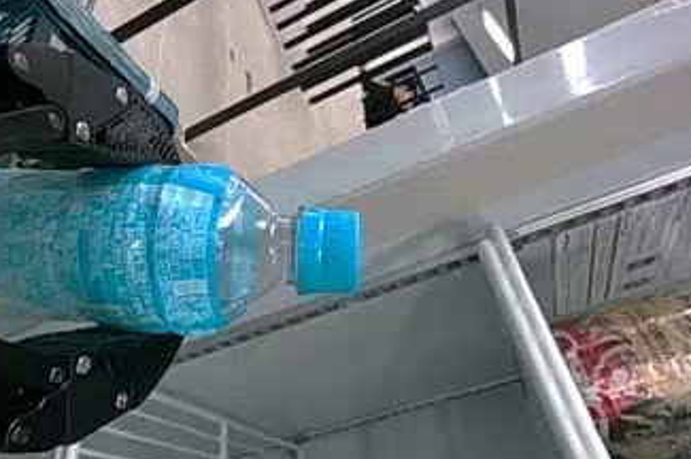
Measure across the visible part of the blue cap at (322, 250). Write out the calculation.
True size ≈ 2.3 cm
Edge pixels: (296, 250), (360, 250)
Apparent size = 360 - 296 = 64 px
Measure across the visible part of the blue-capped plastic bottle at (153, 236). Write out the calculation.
True size ≈ 5.5 cm
Edge pixels: (153, 166), (153, 330)
Apparent size = 330 - 166 = 164 px
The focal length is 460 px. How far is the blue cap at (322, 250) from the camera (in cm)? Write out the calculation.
Distance from the camera = focal length * true size / apparent size = 460 * 2.3 / 64 = 16.5 cm
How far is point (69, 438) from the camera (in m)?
0.123
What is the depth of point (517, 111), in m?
0.215
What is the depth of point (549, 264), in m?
0.314
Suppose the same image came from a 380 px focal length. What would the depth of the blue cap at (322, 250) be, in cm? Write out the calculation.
Distance from the camera = focal length * true size / apparent size = 380 * 2.3 / 64 = 13.7 cm
